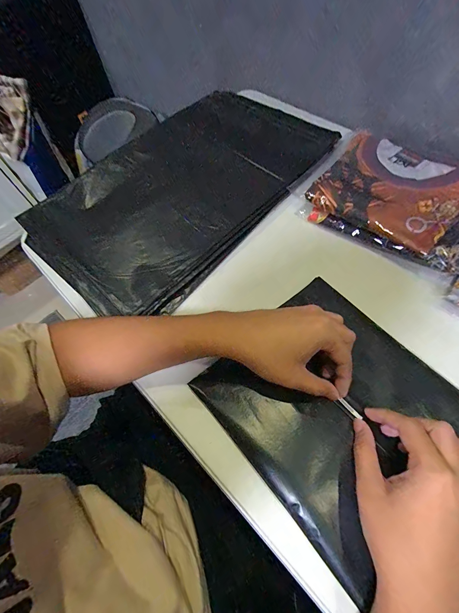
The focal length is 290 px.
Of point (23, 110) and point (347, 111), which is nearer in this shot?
point (347, 111)

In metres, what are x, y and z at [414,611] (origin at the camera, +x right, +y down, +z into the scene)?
(0.128, 0.210, 0.198)

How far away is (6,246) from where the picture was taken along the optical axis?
1.13 metres

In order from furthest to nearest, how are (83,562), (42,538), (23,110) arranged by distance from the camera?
(23,110), (83,562), (42,538)

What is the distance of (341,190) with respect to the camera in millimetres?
434

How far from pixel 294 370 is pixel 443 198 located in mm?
351

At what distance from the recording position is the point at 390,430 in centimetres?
29.2

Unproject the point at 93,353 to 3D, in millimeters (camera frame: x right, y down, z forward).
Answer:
(-149, 52, 316)

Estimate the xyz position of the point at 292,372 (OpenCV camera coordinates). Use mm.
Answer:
(61, 63, 278)

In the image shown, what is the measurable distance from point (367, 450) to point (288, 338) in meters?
0.12

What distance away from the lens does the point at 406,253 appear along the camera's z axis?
1.317ft

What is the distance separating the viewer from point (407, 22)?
0.49 m

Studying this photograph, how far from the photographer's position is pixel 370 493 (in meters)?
0.24

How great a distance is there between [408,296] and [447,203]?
0.15 m

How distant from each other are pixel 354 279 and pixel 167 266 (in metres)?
0.27

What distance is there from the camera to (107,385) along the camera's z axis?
34.0cm

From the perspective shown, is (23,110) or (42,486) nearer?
(42,486)

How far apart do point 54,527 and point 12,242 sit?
1185 mm

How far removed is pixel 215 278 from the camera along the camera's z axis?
0.43 metres

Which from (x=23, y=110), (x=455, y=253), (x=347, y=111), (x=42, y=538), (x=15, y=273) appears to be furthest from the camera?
(x=15, y=273)

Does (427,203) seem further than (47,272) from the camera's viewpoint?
No

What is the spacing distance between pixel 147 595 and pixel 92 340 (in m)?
0.28

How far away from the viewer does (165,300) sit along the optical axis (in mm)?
400
